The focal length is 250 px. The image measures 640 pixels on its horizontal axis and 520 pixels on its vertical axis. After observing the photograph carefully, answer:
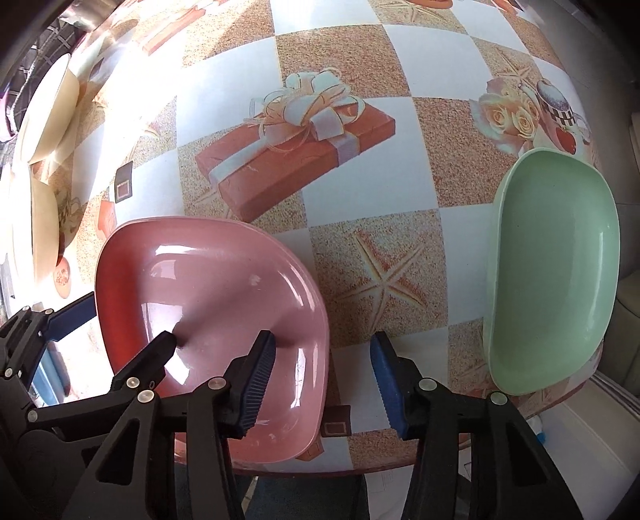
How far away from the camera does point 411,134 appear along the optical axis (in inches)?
4.76

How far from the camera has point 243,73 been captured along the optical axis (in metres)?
0.118

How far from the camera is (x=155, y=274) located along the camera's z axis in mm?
142

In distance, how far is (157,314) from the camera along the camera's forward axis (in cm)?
14.5

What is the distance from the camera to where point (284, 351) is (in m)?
0.141

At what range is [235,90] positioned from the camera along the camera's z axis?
0.398 ft

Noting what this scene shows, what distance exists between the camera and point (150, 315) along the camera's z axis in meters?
0.146
